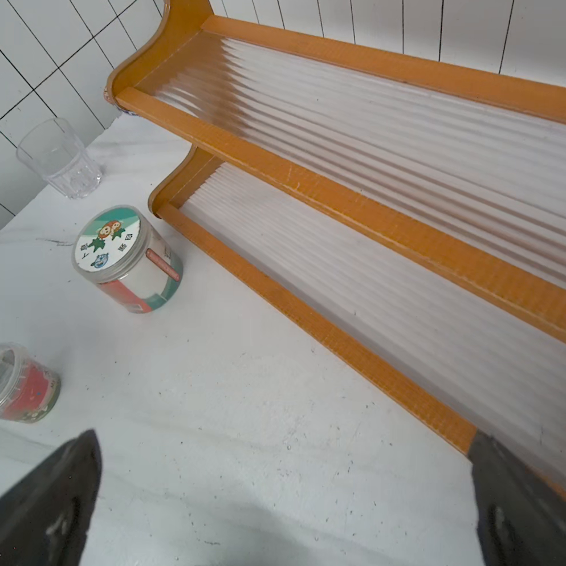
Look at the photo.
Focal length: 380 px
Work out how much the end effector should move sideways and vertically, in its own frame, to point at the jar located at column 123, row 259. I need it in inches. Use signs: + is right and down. [-6.3, 3.8]
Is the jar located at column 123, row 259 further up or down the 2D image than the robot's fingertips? up
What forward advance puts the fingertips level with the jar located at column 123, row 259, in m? 0.269
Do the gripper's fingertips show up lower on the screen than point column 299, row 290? yes
